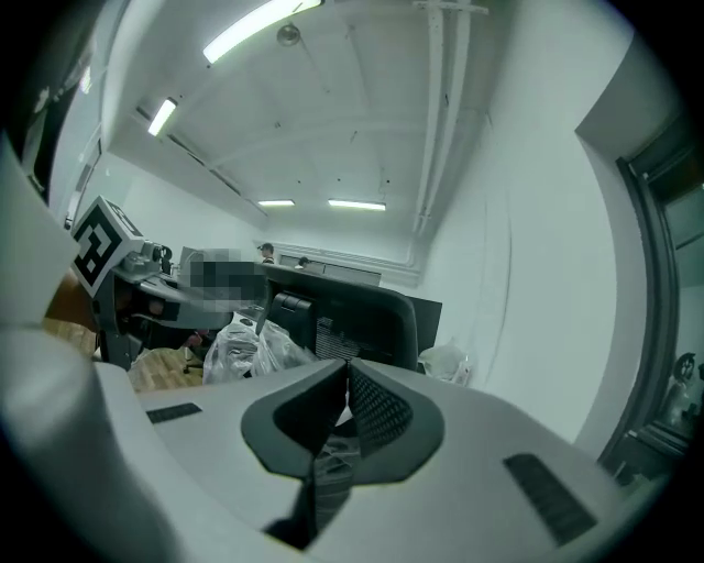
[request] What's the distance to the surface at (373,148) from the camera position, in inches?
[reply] Close to 92.0 in.
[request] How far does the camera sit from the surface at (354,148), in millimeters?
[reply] The depth is 2416 mm.
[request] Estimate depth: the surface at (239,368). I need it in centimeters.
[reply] Looks like 22.8 cm.
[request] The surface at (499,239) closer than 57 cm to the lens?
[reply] No
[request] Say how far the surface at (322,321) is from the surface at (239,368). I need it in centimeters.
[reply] roughly 17.7 cm
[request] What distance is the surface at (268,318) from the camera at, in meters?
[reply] About 0.206 m.
